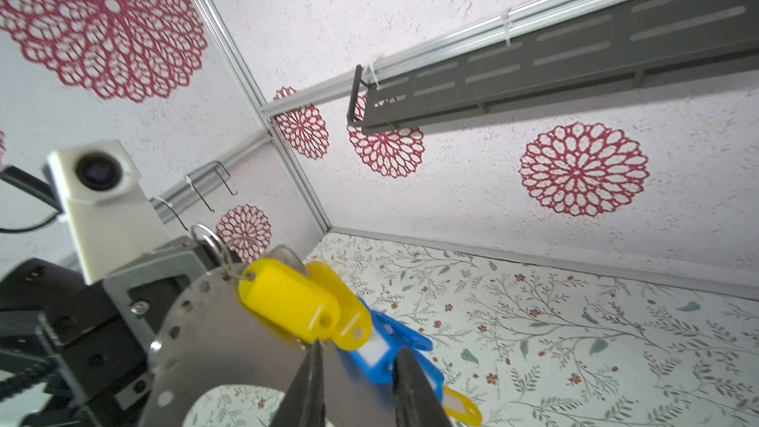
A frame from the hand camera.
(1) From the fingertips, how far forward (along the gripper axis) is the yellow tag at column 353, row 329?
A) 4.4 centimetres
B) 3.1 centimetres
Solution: B
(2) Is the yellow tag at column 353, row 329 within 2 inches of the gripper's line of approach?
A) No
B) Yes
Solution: B
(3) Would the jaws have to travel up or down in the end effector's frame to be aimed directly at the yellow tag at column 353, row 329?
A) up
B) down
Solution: B
